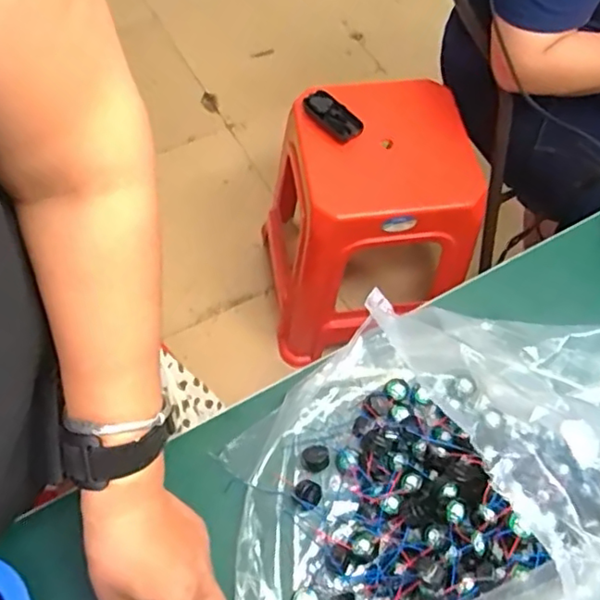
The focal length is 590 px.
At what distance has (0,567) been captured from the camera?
41.2 cm

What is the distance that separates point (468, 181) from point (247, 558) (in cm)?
74.3

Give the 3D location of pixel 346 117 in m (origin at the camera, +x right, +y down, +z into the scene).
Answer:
(0.079, -0.309, 1.000)

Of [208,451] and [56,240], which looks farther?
[208,451]

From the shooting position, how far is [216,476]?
1.518ft

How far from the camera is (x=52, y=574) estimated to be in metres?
0.444

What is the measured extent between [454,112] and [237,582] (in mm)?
877

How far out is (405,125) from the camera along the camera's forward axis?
1.029m

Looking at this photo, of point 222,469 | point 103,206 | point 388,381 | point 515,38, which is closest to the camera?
point 103,206

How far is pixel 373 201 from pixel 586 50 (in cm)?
36.3

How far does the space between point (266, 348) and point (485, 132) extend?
0.632m

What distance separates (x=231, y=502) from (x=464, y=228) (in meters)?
0.678

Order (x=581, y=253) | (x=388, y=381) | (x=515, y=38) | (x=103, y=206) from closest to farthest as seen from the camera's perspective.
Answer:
(x=103, y=206)
(x=388, y=381)
(x=581, y=253)
(x=515, y=38)

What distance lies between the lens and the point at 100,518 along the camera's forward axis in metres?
0.361

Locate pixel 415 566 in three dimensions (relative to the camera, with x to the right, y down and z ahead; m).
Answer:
(0.079, 0.182, 0.405)

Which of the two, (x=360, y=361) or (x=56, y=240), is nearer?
(x=56, y=240)

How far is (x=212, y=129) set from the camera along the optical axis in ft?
5.634

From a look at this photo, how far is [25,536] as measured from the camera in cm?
45.3

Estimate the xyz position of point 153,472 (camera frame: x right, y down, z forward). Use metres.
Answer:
(-0.095, 0.112, 0.383)

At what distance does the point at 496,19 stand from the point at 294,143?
39.2 centimetres

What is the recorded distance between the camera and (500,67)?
879 millimetres

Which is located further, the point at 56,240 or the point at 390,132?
the point at 390,132

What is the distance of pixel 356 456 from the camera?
1.559 feet
